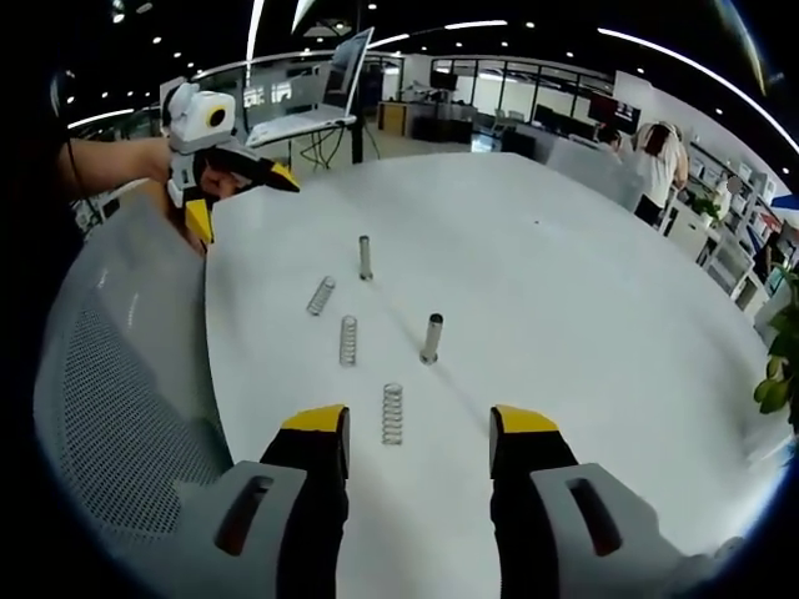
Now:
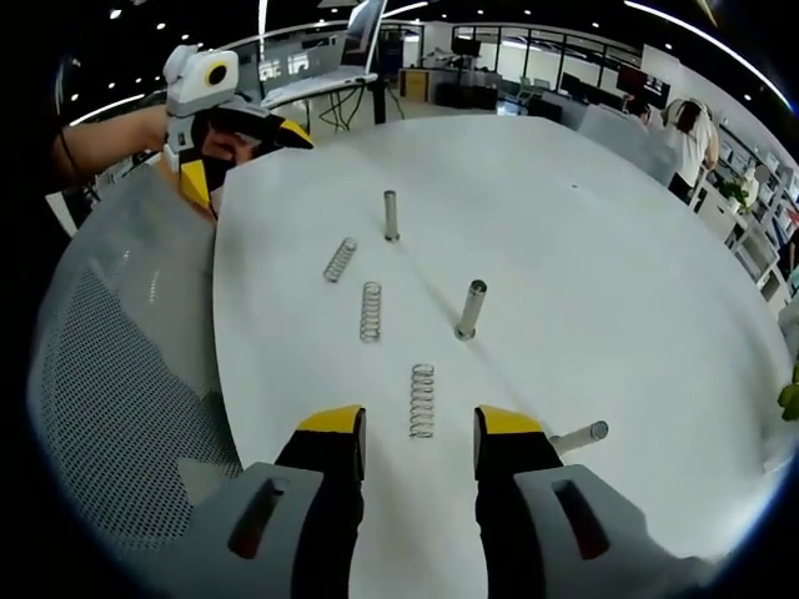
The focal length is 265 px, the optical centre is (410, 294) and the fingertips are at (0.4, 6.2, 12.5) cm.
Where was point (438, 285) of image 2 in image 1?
[407, 318]
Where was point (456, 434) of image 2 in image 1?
[421, 443]
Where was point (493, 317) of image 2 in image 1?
[454, 344]
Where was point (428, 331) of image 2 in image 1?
[398, 357]
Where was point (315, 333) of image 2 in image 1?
[300, 359]
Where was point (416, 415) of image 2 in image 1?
[387, 425]
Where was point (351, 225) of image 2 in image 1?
[330, 263]
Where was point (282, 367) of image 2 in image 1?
[272, 388]
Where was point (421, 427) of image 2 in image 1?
[391, 435]
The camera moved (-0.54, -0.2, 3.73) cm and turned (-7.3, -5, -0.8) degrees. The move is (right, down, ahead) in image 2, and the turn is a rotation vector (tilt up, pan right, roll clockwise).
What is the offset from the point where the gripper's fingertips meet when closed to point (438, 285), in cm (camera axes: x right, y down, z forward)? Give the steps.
In image 1: (407, 318)
Lens distortion: small
With the camera's turn undone = (407, 318) rotated by (7.3, 5, 0.8) degrees = (430, 284)
Disparity in x = 430 - 438 = -8 px, too small to triangulate
Depth by eye ≈ 24.0 cm
Right of the camera = (x - centre x) · depth / focal length = (438 - 410) · 24.0 / 265 = 2.5 cm
Down from the camera = (y - centre y) · depth / focal length = (285 - 294) · 24.0 / 265 = -0.8 cm
From the fingertips = (right, down, depth) - fingertips = (2.5, -0.8, 24.0) - (0.4, 6.2, 12.5) = (2.1, -7.0, 11.5) cm
Would closing now pinch that exact spot? no
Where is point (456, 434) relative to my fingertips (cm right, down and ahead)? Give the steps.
In image 1: (421, 443)
Lens distortion: too large to triangulate
Depth by eye ≈ 15.6 cm
Right of the camera ≈ 3.0 cm
Down from the camera ≈ 9.3 cm
From the fingertips = (right, down, depth) - fingertips = (3.0, 9.3, 15.6) - (0.4, 6.2, 12.5) = (2.6, 3.1, 3.1) cm
Would closing now pinch that exact spot? no
